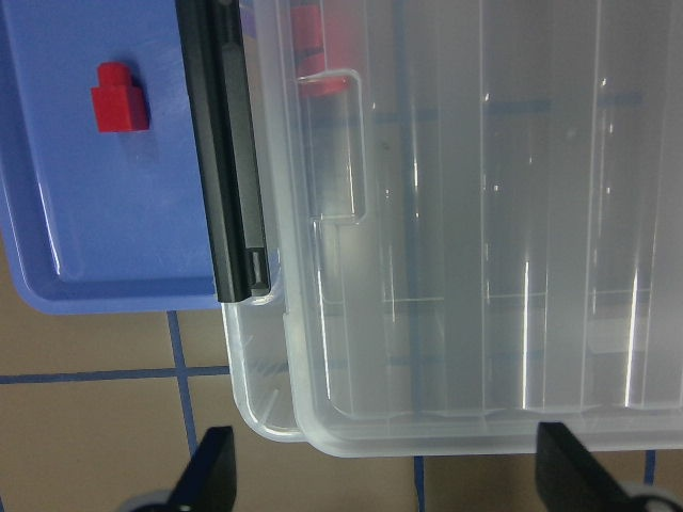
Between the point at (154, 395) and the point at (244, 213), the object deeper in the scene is the point at (154, 395).
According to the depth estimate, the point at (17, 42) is 0.439 m from the camera.
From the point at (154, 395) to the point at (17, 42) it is 0.359 m.
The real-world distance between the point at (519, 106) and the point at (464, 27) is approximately 0.082 m.
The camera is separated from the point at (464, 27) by 0.417 m.
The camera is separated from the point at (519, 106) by 0.431 m.
